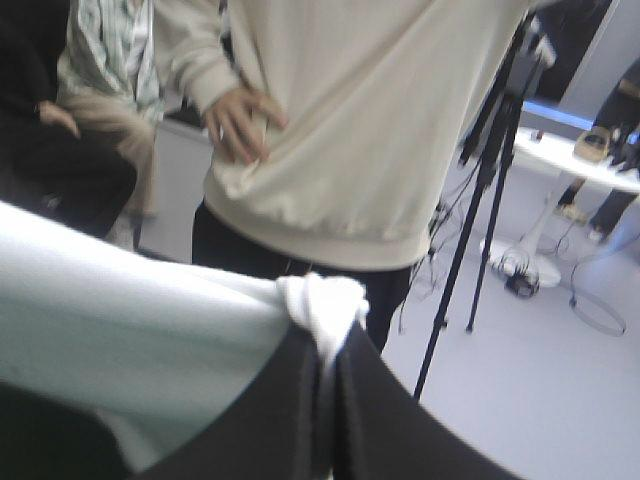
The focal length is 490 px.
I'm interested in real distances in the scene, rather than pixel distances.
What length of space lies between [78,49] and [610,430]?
234.3 cm

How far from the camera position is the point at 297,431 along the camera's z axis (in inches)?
2.78

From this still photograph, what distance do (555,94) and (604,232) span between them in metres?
1.858

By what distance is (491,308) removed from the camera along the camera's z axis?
235.8 cm

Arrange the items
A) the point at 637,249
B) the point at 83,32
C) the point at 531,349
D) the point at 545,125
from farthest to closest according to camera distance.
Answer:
the point at 545,125
the point at 637,249
the point at 531,349
the point at 83,32

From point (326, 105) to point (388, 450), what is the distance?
55.8 centimetres

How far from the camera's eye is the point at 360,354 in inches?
3.76

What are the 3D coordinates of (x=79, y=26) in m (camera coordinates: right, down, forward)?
(-0.803, -0.639, 1.673)

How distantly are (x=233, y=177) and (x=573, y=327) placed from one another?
7.463ft

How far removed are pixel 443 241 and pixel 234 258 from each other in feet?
6.300

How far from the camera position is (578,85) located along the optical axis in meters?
4.575

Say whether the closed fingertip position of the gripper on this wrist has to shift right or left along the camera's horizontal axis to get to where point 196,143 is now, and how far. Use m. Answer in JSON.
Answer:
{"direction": "left", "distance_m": 0.427}

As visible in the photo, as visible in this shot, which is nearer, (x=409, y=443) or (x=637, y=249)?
(x=409, y=443)

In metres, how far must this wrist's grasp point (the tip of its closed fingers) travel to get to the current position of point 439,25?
0.505

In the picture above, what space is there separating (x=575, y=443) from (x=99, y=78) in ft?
6.866

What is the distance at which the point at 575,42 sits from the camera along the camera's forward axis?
4.506 meters

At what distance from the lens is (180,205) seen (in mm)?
1820

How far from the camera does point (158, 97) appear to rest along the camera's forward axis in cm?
191.7

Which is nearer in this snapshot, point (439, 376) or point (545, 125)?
point (439, 376)

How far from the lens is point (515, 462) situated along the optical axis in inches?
62.06

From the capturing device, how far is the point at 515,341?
85.35 inches

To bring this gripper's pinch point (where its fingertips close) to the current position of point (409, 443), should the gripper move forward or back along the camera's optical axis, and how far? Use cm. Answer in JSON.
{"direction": "back", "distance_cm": 5.5}

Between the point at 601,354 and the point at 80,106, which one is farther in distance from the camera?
the point at 601,354

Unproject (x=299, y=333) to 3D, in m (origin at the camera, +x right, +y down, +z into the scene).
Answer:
(-0.004, 0.025, 0.104)

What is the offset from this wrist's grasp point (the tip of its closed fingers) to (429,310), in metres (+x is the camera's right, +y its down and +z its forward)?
(0.480, 0.377, 2.035)

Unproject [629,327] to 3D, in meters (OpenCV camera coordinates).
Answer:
(1.586, 0.566, 2.548)

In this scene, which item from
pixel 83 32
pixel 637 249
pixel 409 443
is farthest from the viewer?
pixel 637 249
